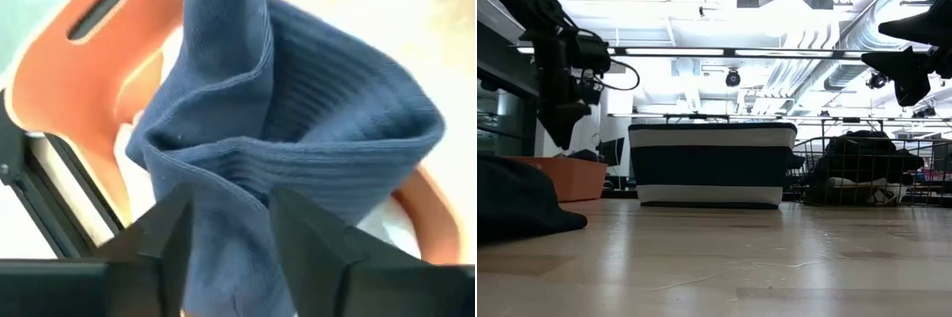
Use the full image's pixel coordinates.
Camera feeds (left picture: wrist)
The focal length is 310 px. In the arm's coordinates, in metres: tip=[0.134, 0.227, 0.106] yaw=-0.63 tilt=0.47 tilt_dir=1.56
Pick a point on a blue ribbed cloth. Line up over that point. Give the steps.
Blue ribbed cloth: at (314, 146)
Where the gripper would land: (237, 199)
Gap right in the picture: about 0.028 m
Gap up in the picture: about 0.019 m
Picture right, in the arm's axes = (cos(yaw), sin(yaw)) = (cos(-0.63), sin(-0.63)) = (0.808, -0.589)
Picture up, in the arm's axes = (-sin(yaw), cos(yaw)) = (0.589, 0.808)
Move = gap right * picture right + gap up * picture up = 0.028 * (0.808, -0.589) + 0.019 * (0.589, 0.808) = (0.034, -0.001) m
New position = tip + move = (0.134, 0.227) + (0.034, -0.001) = (0.168, 0.226) m
Length of the move = sqrt(0.034^2 + (-0.001)^2) = 0.034 m
Lined up before the move (within 0.02 m)? 0.034 >= 0.02, so no
